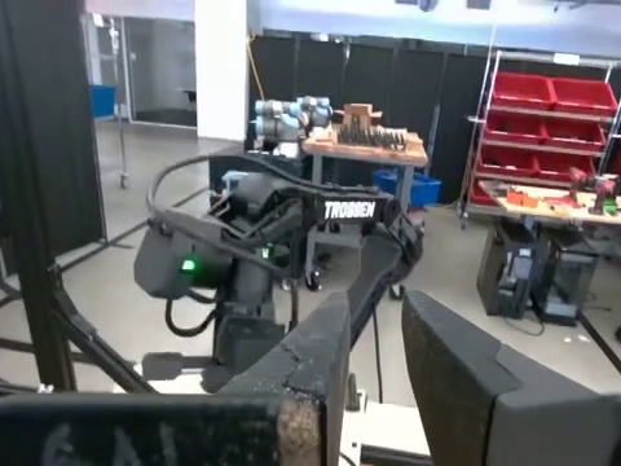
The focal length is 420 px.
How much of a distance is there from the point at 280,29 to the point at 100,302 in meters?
3.528

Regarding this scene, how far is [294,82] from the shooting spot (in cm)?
445.4

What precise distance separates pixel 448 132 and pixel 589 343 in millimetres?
2529

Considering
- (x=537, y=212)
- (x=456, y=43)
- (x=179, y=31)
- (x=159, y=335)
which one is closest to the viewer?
(x=159, y=335)

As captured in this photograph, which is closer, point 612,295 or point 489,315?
point 489,315

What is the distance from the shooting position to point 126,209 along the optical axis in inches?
157.10

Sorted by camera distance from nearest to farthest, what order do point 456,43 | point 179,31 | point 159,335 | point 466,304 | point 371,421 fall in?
1. point 371,421
2. point 159,335
3. point 466,304
4. point 456,43
5. point 179,31

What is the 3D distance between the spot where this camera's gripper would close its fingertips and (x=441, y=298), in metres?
2.895

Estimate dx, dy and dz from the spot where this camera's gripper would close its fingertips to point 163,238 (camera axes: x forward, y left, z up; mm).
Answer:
(261, 144, 14)

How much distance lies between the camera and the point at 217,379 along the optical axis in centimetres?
38.5

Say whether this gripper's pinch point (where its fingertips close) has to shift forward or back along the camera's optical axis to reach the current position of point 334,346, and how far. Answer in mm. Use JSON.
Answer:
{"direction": "back", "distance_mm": 36}

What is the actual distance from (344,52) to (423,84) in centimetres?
87.6

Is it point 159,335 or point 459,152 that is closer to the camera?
point 159,335

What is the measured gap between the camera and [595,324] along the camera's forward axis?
260.2 cm

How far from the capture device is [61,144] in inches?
112.74

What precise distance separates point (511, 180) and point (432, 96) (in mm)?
1165

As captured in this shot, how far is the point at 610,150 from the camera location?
3916mm

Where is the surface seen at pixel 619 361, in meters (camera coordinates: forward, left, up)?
(2.258, -1.762, -0.735)

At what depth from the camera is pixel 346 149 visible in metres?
2.494

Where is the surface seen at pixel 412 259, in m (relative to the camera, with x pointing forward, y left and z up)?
(0.581, -0.144, -0.037)

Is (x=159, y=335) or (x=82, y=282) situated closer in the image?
(x=159, y=335)

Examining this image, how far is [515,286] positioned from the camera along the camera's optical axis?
102.43 inches

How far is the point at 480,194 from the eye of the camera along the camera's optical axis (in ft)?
13.114

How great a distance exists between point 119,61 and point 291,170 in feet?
10.229

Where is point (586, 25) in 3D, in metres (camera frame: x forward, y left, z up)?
(4.191, -2.907, 2.187)

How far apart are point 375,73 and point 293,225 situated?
4.241 metres

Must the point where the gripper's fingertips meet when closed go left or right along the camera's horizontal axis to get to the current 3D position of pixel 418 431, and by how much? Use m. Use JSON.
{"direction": "right", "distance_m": 0.163}
